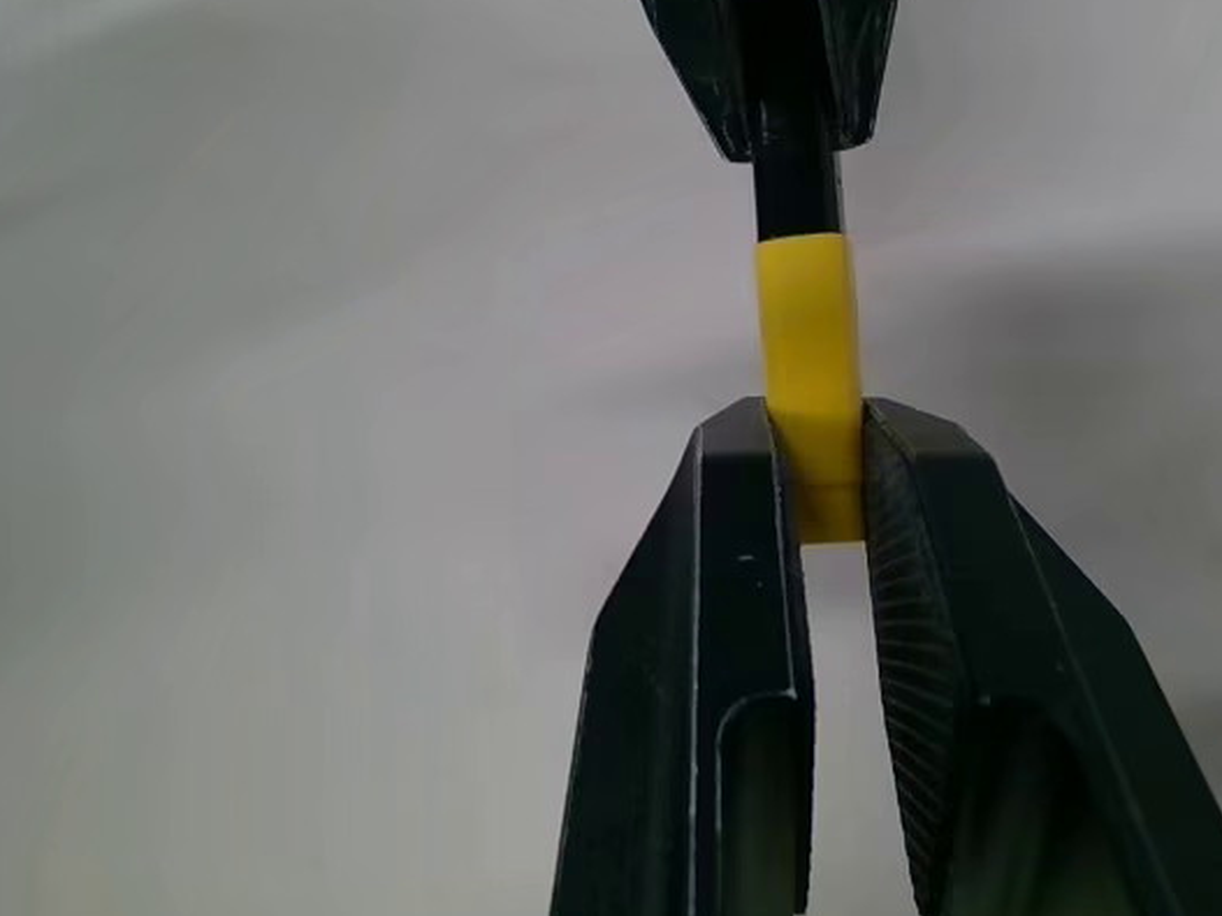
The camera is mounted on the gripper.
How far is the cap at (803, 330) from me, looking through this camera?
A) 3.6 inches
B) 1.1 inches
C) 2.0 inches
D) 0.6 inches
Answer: A
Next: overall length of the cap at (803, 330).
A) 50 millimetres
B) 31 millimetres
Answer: B
